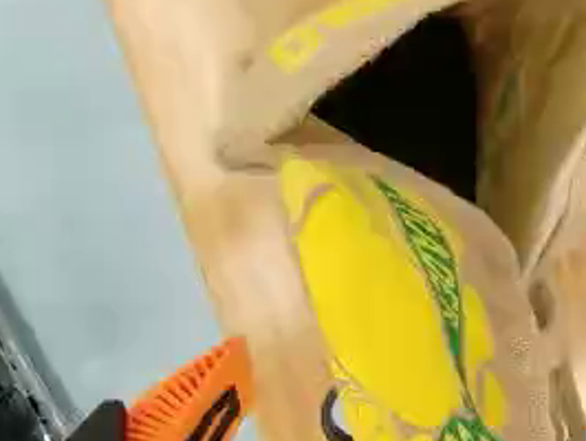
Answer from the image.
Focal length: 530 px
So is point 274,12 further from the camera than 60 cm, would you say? No
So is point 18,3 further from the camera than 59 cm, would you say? Yes
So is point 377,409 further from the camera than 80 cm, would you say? No
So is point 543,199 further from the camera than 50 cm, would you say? No
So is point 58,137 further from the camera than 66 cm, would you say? Yes
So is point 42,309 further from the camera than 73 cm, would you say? Yes
